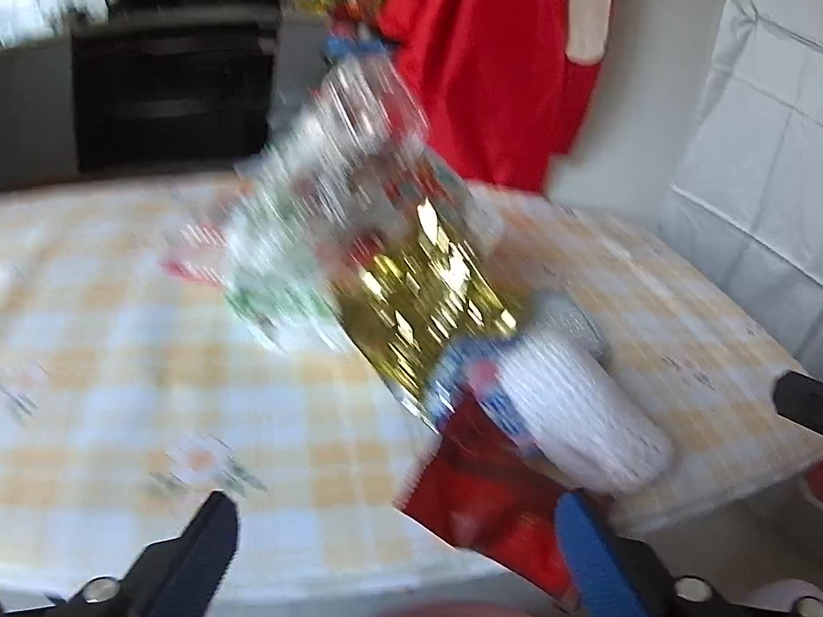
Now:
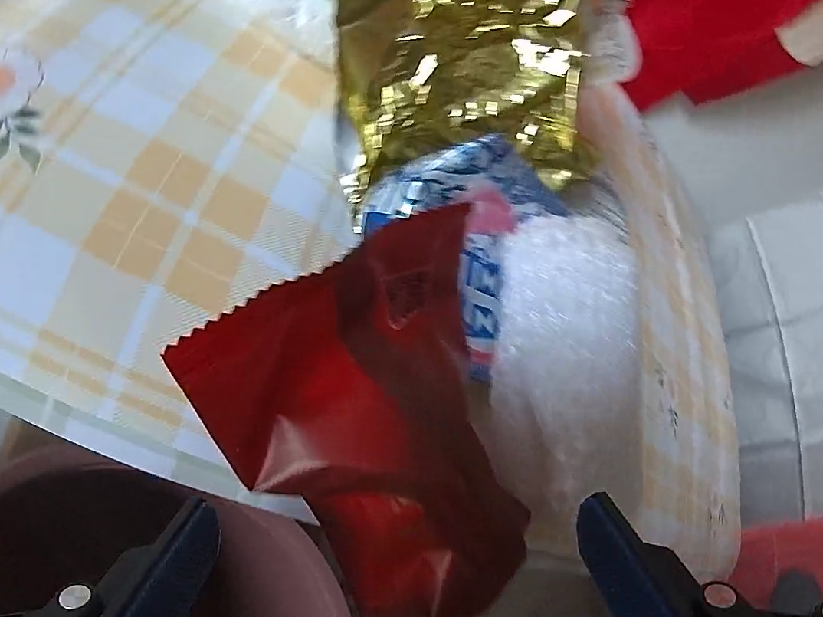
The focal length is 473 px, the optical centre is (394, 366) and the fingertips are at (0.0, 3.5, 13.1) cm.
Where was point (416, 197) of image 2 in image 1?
[444, 392]
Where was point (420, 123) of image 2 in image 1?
[423, 354]
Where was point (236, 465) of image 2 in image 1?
[445, 544]
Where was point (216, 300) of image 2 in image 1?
[390, 495]
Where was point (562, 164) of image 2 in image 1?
[503, 313]
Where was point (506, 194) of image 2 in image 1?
[484, 355]
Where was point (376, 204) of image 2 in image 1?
[430, 408]
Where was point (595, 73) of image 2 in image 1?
[481, 244]
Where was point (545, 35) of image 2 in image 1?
[442, 251]
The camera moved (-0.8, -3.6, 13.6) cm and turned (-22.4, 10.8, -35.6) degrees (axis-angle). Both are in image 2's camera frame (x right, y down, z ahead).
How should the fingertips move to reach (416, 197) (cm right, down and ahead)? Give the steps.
In image 1: (444, 392)
Lens distortion: small
Without the rotation = (444, 392) rotated by (22.4, -10.8, 35.6) degrees = (392, 211)
Parallax in x = 392 - 416 = -24 px
Pixels from centre = 392 - 394 = -2 px
Depth = (focal length × move right - pixels from centre × move ahead) / parallax = (473 × (-0.8) - (-2) × 13.6) / (-24) = (-378.4 - (-27.2)) / (-24) = -351.2 / (-24) = 14.6 cm
Right of the camera ≈ 0.7 cm
Down from the camera ≈ -5.5 cm
Offset = (right, down, depth) - fingertips = (0.7, -5.5, 14.6) - (0.0, 3.5, 13.1) = (0.7, -9.0, 1.5) cm
If I closed now, would that point be between the fingertips? no
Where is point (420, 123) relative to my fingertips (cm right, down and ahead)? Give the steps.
In image 1: (423, 354)
Lens distortion: too large to triangulate
Depth by eye ≈ 16.3 cm
Right of the camera ≈ 1.0 cm
Down from the camera ≈ -9.2 cm
Offset = (right, down, depth) - fingertips = (1.0, -9.2, 16.3) - (0.0, 3.5, 13.1) = (1.0, -12.7, 3.2) cm
If I closed now, would that point be between the fingertips? no
